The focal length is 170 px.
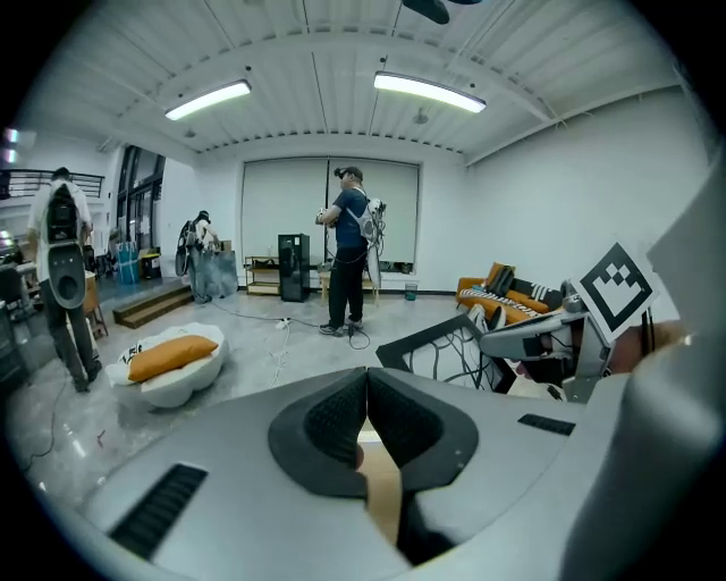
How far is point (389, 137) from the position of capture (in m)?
2.645

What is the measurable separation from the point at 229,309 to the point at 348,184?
7.874 ft

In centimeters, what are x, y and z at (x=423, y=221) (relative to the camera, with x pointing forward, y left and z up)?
(318.9, -115.1, 124.0)

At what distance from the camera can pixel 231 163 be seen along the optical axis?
246.9cm

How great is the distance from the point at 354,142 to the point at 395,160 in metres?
0.873

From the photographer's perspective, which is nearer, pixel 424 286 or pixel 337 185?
pixel 337 185

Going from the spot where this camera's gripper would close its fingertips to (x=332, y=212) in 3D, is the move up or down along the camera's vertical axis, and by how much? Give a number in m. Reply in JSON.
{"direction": "up", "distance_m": 0.696}

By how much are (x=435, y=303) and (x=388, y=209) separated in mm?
2023

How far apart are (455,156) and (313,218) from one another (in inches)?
125.50

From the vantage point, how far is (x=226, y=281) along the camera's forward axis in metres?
2.671

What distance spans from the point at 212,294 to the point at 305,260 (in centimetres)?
182.3

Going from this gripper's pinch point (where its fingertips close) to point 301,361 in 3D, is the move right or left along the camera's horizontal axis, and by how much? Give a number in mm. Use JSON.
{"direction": "left", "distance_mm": 551}

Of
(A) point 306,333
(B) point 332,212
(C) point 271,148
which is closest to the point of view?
(B) point 332,212

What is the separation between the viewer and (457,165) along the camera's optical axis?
2919 mm

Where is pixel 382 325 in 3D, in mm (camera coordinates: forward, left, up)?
(2114, -219, -511)

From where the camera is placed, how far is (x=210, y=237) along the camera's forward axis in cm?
241.4

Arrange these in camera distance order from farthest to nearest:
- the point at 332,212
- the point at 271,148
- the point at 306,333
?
the point at 271,148
the point at 306,333
the point at 332,212

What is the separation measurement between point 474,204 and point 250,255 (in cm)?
471.7

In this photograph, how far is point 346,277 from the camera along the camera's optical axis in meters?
1.629

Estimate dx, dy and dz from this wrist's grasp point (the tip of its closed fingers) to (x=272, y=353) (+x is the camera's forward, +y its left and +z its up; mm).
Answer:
(1274, 846, -573)

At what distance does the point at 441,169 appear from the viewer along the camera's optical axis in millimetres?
2936

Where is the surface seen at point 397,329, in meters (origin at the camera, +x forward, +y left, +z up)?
(2.008, -0.387, -0.545)

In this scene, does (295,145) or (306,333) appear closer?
(306,333)

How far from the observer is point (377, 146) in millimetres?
2694

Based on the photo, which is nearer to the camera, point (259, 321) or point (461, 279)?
point (259, 321)

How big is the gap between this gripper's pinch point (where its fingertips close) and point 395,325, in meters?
2.088

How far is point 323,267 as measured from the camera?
10.481ft
